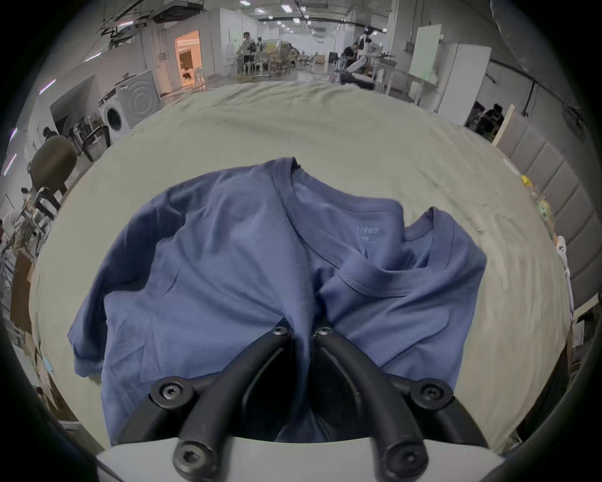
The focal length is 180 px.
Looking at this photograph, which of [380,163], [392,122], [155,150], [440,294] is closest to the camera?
[440,294]

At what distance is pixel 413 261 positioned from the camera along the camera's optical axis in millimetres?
125

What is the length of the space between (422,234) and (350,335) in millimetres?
104

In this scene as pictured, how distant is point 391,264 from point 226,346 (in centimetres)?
12.3

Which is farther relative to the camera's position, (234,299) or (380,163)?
(380,163)

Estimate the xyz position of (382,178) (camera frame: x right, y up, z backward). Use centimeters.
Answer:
(9.5, 7.4, -18.7)

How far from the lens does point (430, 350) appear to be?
0.088m

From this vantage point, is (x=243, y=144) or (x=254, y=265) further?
(x=243, y=144)

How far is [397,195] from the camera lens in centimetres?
17.3

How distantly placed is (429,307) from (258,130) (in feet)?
1.020

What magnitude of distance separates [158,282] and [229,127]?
0.275 meters

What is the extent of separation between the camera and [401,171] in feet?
0.657

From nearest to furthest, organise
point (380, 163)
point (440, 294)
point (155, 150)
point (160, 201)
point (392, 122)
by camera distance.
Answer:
point (440, 294)
point (160, 201)
point (380, 163)
point (155, 150)
point (392, 122)

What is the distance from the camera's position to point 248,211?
0.135m

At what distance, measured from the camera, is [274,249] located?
0.115m

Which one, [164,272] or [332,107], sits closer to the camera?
[164,272]

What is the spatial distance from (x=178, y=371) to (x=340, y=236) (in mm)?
152

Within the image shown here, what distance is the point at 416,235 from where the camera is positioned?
0.133 metres

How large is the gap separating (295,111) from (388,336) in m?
0.387

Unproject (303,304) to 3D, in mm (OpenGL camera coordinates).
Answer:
(1, -36, -98)

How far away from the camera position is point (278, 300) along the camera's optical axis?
0.103 metres

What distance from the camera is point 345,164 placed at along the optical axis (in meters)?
0.197

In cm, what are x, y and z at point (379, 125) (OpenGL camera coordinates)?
(15.7, 23.3, -28.8)
